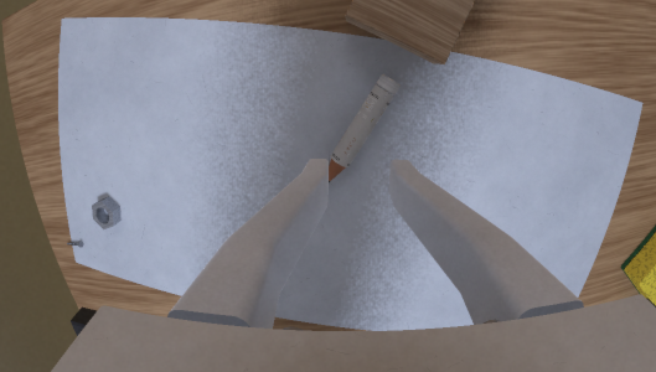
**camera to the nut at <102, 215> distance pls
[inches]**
12.1 inches

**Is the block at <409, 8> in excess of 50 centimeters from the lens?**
No

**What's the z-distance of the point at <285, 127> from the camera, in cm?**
27.2 centimeters

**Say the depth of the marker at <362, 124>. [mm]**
251 millimeters

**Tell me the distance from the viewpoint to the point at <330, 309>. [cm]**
32.6 centimeters

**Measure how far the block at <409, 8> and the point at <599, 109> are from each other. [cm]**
19.0 centimeters

